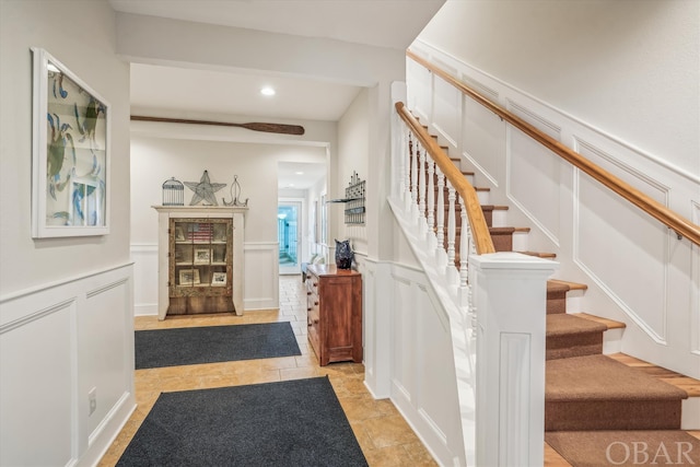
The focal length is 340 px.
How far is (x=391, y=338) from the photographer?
8.36 feet

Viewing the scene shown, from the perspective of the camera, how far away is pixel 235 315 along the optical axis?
475cm

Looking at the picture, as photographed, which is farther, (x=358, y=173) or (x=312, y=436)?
(x=358, y=173)

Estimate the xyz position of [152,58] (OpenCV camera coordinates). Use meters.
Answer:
(-1.26, -1.12, 2.17)

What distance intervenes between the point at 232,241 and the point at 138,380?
221cm

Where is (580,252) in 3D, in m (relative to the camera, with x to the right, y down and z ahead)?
(1.47, 0.12, 2.17)

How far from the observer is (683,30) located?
168cm

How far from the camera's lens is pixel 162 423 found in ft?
7.16

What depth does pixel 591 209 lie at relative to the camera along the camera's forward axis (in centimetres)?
209

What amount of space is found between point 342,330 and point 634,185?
237 centimetres

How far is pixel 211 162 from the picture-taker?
486 centimetres

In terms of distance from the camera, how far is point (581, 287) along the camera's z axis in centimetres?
210

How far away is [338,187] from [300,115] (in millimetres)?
977

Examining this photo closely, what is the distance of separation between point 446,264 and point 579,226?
3.41ft

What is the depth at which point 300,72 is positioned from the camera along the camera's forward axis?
2.42 m

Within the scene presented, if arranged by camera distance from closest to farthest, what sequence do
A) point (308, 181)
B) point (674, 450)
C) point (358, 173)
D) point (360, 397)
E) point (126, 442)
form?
point (674, 450) → point (126, 442) → point (360, 397) → point (358, 173) → point (308, 181)

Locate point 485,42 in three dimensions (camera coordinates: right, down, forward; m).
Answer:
(1.25, -1.77, 3.13)

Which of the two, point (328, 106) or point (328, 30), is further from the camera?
point (328, 106)

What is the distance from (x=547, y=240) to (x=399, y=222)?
1068 mm

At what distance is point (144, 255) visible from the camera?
471 cm

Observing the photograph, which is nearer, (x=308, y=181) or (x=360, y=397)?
(x=360, y=397)

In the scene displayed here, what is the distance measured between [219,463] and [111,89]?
2234 millimetres

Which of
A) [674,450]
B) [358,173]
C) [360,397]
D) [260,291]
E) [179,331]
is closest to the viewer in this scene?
[674,450]
